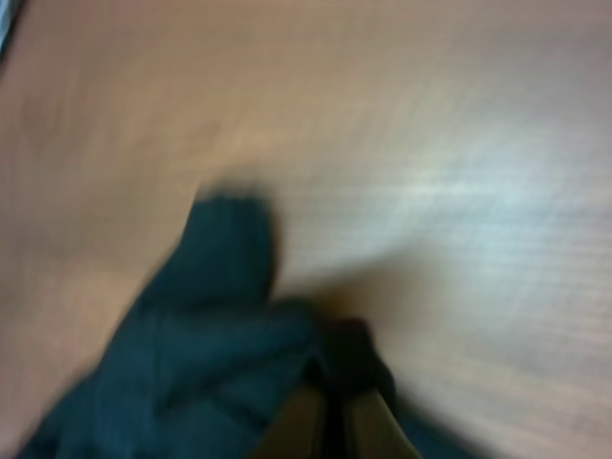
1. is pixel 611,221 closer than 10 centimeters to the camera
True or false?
false
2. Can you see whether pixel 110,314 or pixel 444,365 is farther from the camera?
pixel 110,314
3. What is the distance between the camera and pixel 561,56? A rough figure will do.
25 centimeters
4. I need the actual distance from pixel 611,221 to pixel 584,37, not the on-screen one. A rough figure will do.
12 centimeters
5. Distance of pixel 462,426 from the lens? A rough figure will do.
25 centimeters
